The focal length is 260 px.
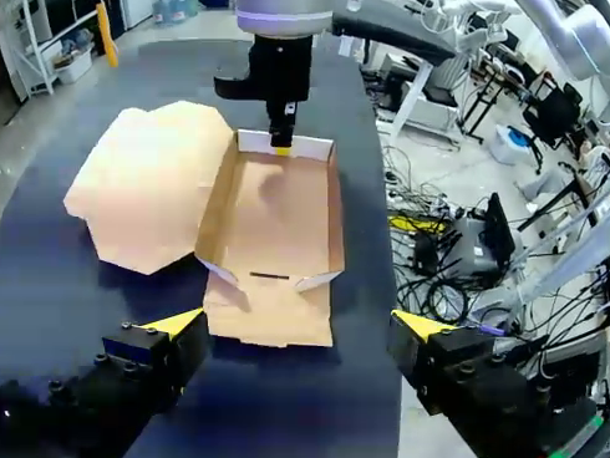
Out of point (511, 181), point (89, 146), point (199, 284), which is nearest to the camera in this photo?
point (199, 284)

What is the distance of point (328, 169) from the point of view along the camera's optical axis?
0.38m

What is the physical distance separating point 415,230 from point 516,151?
65.47 inches

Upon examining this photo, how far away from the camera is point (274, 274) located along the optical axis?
0.29 m

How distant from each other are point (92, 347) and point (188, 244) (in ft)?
0.58

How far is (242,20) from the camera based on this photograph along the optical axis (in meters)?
0.17

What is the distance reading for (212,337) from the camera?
0.805ft

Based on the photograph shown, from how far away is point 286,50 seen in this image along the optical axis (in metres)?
0.20

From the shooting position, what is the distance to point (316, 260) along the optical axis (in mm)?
308

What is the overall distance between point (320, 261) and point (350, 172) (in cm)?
15.9

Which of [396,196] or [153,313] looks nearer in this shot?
[153,313]

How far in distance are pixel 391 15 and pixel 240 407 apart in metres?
1.87

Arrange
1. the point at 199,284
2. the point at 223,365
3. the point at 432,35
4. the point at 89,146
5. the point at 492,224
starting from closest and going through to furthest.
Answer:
the point at 223,365
the point at 199,284
the point at 89,146
the point at 492,224
the point at 432,35

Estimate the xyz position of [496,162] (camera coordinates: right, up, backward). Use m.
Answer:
(1.778, 0.598, -1.913)

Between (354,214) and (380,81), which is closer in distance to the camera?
(354,214)

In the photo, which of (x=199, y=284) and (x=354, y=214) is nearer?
(x=199, y=284)

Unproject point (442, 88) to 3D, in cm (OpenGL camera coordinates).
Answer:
(104.7, 104.5, -158.3)

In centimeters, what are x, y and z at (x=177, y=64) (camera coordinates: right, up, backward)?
(-31.0, 40.0, -49.3)

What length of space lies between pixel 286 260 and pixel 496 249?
1003 millimetres

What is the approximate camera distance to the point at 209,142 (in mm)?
309

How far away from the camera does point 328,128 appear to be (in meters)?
0.43

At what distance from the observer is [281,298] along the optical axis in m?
0.28

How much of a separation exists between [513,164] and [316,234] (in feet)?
8.87
